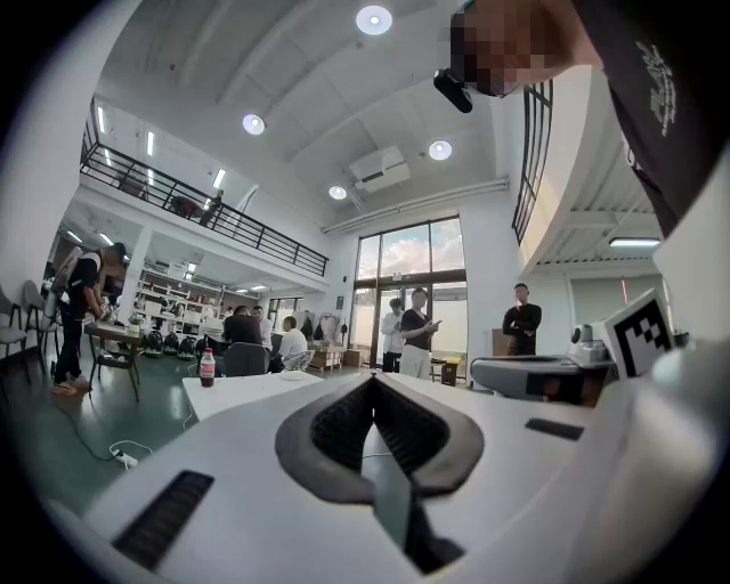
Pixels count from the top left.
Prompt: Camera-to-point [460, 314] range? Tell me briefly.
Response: I'd estimate 3.90 m.

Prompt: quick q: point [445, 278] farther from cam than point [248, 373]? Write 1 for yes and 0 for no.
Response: 1

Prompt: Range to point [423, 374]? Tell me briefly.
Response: Point [423, 374] sits about 1.65 m away.

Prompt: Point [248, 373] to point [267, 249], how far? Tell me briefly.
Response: They're about 4.02 m apart.

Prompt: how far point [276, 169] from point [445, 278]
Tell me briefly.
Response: 5.80 m or so.

